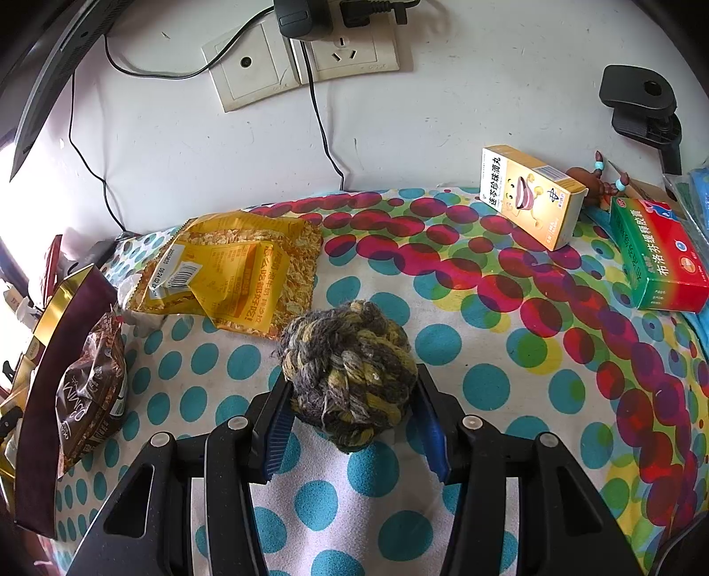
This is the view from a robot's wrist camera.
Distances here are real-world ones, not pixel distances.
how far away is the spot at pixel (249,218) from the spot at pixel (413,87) 173 millimetres
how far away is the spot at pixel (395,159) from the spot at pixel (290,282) 159 millimetres
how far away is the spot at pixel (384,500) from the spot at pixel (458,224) 189 millimetres
